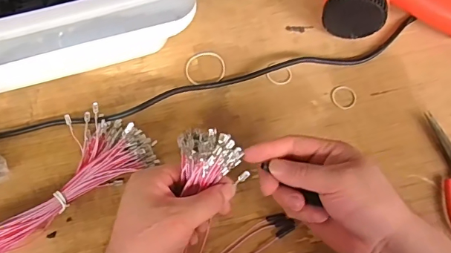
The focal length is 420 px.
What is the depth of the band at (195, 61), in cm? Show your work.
Opposite edges: (184, 68), (225, 68)
Physical size ≈ 4.9 cm
Size in pixels = 225 − 184 = 41 px
Distance from the camera = focal length × physical size ÷ size in pixels = 420 × 4.9 ÷ 41 = 50.2 cm
